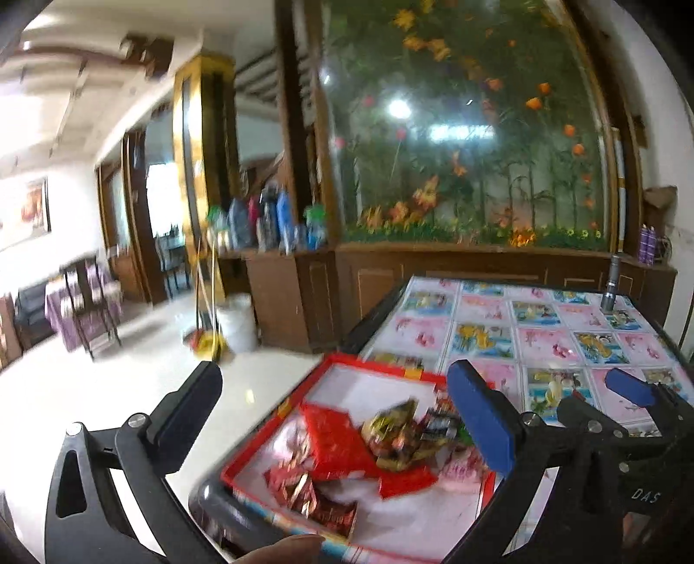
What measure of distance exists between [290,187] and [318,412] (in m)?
1.581

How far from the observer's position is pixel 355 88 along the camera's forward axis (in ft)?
4.305

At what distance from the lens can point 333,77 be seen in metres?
1.338

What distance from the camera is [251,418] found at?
1.283 metres

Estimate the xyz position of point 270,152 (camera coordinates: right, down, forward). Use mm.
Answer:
(-1240, -2571, 4675)

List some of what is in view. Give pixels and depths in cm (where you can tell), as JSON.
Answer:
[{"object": "table", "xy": [564, 329]}, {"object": "small grey metal tube", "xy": [610, 284]}, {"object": "snacks", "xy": [390, 438], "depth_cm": 23.1}, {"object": "flat red box", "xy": [382, 367], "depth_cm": 39.1}]

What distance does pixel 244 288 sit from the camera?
2.207 meters

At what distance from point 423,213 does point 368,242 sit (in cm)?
37.0

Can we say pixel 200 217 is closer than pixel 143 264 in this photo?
Yes

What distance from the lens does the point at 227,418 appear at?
126.8cm

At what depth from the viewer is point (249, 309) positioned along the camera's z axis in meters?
1.893

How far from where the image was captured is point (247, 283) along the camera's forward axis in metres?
2.227

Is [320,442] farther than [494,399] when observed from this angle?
Yes

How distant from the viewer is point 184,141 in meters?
1.807

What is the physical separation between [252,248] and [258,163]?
12.856 ft

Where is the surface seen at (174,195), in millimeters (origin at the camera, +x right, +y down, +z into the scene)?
(-2603, -1457, 3636)

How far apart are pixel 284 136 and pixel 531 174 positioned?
153.0 centimetres

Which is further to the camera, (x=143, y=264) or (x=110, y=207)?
(x=110, y=207)
